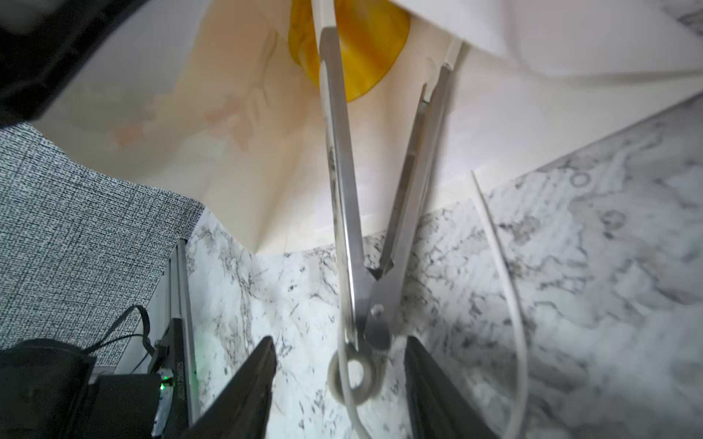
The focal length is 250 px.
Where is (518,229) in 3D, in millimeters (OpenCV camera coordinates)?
(69, 7, 95)

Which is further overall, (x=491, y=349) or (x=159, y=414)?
(x=159, y=414)

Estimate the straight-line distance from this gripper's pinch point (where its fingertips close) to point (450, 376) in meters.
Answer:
0.044

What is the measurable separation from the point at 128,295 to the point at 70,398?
0.345 metres

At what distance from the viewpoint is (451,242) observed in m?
0.111

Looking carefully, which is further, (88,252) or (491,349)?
(88,252)

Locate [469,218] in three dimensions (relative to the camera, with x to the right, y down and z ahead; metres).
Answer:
(0.057, 0.003, 0.109)

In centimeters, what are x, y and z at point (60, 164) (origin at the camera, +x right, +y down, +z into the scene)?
(-43.7, -6.7, 38.3)

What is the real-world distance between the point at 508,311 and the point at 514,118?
7.8 cm

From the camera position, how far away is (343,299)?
107 millimetres

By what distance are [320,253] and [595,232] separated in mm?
137

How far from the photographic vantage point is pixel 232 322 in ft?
0.744

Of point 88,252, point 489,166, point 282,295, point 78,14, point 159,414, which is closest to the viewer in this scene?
point 78,14

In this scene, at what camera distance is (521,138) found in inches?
4.15

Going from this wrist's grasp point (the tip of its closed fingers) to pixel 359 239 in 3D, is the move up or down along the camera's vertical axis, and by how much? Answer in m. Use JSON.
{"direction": "up", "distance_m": 0.039}

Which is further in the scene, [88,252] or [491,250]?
[88,252]

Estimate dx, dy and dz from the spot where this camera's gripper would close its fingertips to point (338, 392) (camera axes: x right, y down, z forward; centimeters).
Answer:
(-0.1, 3.5, 2.9)

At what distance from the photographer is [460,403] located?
63mm

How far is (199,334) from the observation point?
10.65 inches

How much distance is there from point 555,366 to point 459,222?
55mm

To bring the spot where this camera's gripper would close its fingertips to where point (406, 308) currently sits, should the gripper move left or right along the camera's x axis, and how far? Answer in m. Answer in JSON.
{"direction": "right", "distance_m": 0.032}

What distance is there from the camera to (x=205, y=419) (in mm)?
60

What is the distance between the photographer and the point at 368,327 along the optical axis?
100mm

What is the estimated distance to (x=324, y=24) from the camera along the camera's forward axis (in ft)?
0.374

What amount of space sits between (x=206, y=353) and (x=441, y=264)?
9.68 inches

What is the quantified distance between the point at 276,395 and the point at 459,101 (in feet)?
0.647

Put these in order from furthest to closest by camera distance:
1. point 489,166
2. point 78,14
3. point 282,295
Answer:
1. point 282,295
2. point 489,166
3. point 78,14
